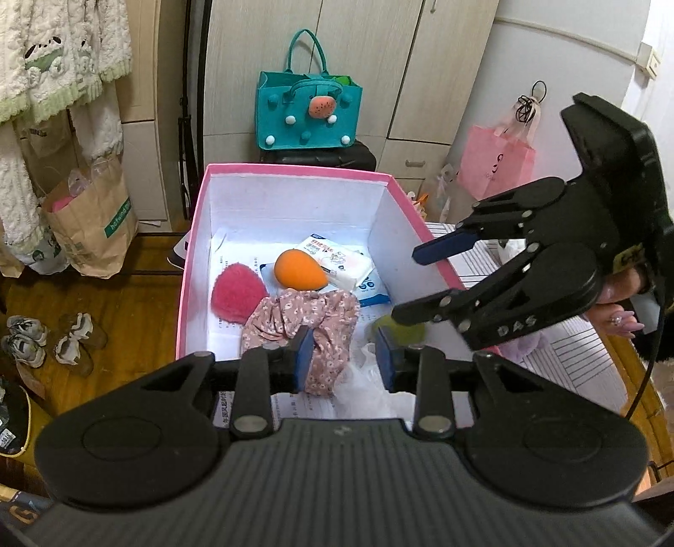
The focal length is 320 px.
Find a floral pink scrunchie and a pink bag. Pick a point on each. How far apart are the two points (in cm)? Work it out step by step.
Floral pink scrunchie: pixel (308, 312), depth ≈ 25.5 cm
Pink bag: pixel (497, 162), depth ≈ 97.7 cm
Offset across the image ≈ 70.0 cm
Depth offset = 97.7 − 25.5 = 72.2 cm
Straight-line distance = √(offset across the image² + depth offset²) = √(70.0² + 72.2²) = 100.6 cm
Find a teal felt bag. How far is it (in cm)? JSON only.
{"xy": [308, 116], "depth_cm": 81.0}
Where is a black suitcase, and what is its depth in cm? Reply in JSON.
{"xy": [320, 158], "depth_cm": 89.1}
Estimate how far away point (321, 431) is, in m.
0.055
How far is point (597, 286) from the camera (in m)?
0.115
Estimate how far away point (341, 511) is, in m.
0.035
